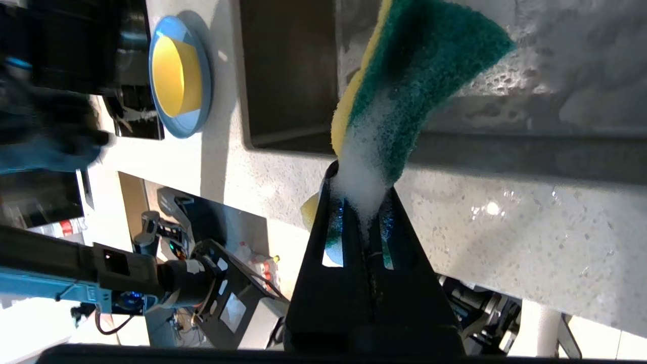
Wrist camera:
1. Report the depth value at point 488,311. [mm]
954 mm
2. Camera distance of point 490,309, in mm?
961 mm
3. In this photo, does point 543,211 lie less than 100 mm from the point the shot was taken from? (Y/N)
N
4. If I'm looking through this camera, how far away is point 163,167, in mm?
712 mm
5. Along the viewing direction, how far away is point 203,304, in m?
0.626 m
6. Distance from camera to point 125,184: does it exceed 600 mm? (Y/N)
Y
